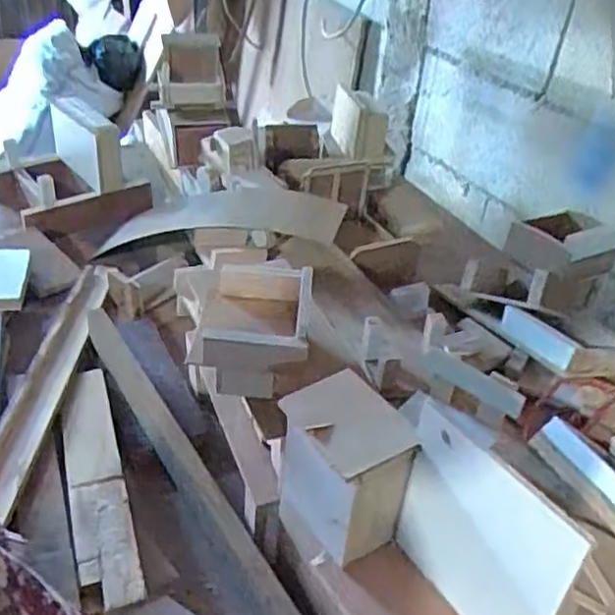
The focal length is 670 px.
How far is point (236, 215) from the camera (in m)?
0.923
